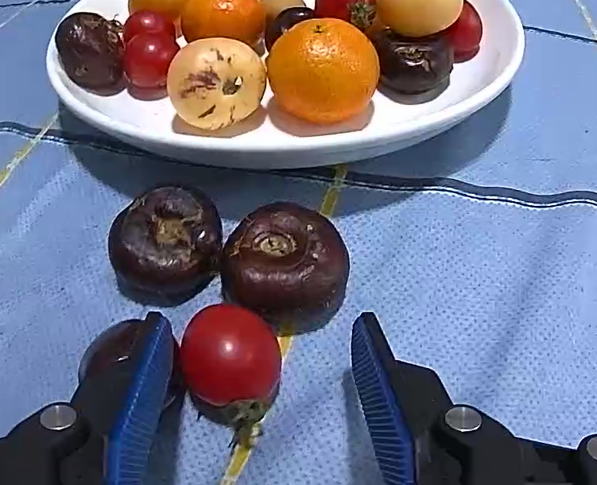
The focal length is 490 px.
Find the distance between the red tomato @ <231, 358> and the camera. 12.5 cm.
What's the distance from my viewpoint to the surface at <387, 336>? 15.4 cm.
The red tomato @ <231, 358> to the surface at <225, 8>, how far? 17.6 cm.
